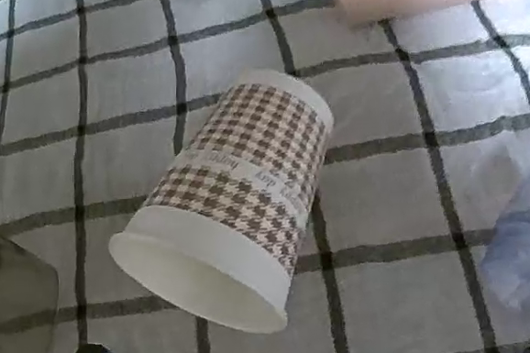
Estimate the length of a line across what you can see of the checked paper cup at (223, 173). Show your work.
Physical span ≈ 10.4 cm
Edge pixels: (191, 312), (247, 72)
Apparent span = √((247 − 191)² + (312 − 72)²) = 246 px
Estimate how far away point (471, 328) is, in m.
0.220
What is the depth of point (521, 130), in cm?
25.5
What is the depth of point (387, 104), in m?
0.273
